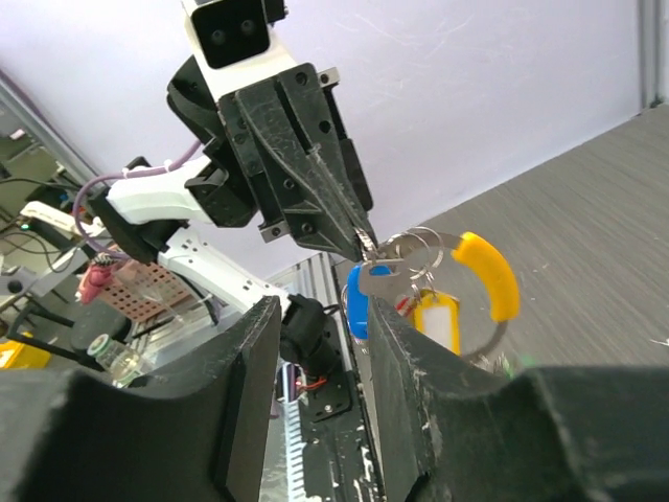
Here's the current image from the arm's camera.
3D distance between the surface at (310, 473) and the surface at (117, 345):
464 millimeters
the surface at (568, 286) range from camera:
588 millimeters
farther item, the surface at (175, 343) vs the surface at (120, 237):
The surface at (175, 343)
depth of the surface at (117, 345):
792 millimeters
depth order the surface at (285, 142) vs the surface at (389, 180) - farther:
The surface at (389, 180)
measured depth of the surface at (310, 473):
567 millimeters
